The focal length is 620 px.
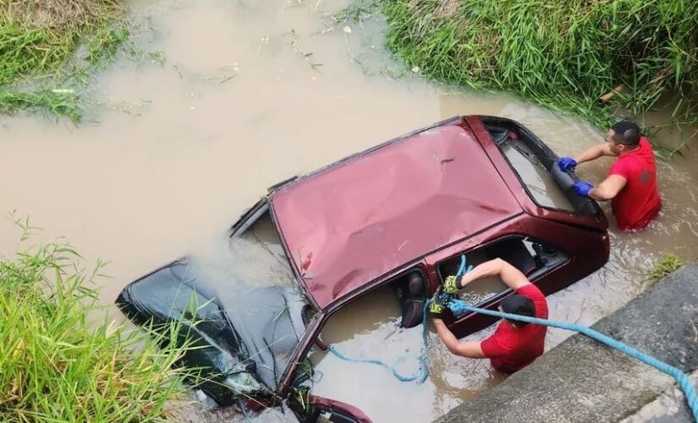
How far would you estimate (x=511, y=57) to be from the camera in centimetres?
629

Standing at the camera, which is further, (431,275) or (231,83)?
(231,83)

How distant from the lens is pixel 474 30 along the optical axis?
643 cm

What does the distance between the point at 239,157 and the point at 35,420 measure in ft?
11.1

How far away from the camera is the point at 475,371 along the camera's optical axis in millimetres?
4918

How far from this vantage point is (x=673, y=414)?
294cm

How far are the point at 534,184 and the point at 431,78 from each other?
205 cm

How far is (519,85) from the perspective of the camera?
6.36 metres

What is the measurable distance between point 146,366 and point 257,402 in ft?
2.97

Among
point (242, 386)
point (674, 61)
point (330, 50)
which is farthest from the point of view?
point (330, 50)

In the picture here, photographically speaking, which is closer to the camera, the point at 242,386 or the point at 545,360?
the point at 545,360

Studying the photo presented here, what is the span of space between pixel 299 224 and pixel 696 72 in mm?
4000

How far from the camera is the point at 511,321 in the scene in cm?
412

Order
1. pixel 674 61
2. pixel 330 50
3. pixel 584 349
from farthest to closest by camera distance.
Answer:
pixel 330 50, pixel 674 61, pixel 584 349

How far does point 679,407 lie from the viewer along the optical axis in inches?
117

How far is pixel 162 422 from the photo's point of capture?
3.49 m

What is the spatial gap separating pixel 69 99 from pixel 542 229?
15.8 feet

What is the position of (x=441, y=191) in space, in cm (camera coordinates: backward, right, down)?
(-439, 65, -14)

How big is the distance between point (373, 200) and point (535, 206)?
1155mm

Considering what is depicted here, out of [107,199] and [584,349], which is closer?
[584,349]

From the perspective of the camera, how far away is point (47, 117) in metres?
6.29

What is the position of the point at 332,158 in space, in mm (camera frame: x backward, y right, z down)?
(-6141, -158, -521)

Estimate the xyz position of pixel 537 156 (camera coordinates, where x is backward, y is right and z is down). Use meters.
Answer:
(-5.20, 1.57, -0.46)
